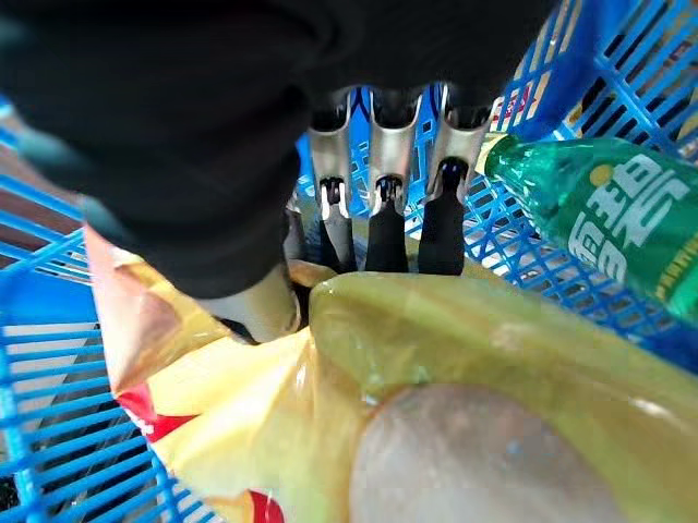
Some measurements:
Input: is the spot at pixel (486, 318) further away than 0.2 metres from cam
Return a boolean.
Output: False
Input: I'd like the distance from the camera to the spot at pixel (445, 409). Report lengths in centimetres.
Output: The spot at pixel (445, 409) sits about 10.0 centimetres away.
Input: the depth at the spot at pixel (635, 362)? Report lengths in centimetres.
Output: Somewhere near 9.2 centimetres.
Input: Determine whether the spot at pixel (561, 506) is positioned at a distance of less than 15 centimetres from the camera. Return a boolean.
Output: True
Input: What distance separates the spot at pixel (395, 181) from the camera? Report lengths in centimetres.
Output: Approximately 12.6 centimetres.
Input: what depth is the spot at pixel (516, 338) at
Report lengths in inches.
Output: It's about 3.8 inches away.
